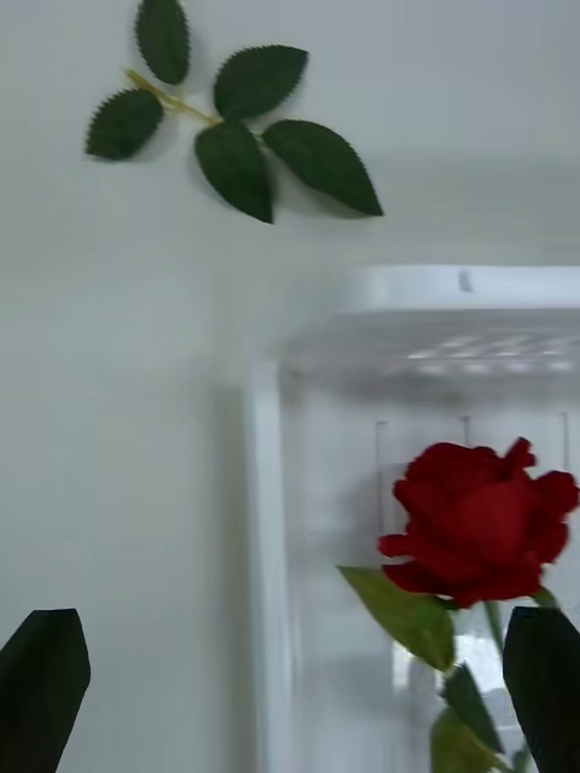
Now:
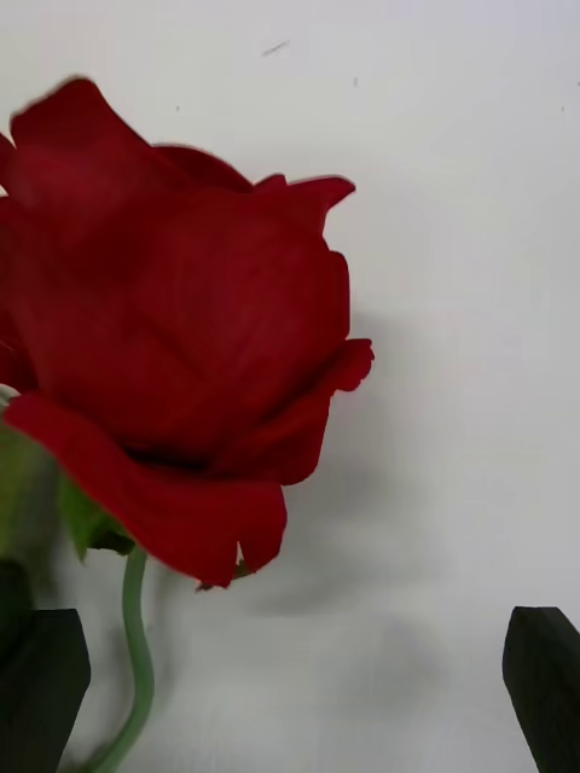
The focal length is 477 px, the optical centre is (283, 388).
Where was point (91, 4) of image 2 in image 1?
out of view
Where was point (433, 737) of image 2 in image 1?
out of view
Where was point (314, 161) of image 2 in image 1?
out of view
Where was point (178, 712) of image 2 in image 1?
out of view
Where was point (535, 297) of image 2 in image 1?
[20, 173]
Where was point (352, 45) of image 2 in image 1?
out of view
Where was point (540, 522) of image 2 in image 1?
[21, 298]
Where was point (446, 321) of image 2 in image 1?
out of view
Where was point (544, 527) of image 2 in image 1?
[23, 300]
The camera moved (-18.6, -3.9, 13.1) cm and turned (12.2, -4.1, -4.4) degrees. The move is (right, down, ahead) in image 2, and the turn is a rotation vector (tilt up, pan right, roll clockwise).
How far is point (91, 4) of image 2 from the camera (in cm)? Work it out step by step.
Match in image 1: out of view, so can't triangulate
Depth by eye ~ 15.3 cm
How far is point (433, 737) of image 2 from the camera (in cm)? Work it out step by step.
Match in image 1: out of view, so can't triangulate
Depth by eye ~ 11.7 cm
